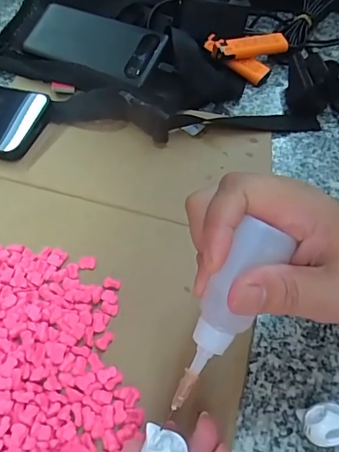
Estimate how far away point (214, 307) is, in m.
0.187
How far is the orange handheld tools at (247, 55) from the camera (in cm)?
47.9
